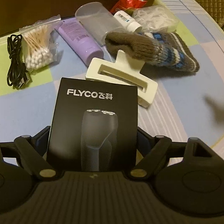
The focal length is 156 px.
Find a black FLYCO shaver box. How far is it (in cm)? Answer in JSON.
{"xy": [95, 123], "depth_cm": 11.5}
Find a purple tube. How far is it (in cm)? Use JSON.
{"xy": [81, 40], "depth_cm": 19.7}
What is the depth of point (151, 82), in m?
0.176
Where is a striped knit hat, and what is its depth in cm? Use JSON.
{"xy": [151, 53], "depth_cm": 15.2}
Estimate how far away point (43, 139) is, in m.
0.112
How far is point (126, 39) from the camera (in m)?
0.167
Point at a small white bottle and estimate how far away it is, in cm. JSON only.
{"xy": [127, 20], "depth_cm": 22.3}
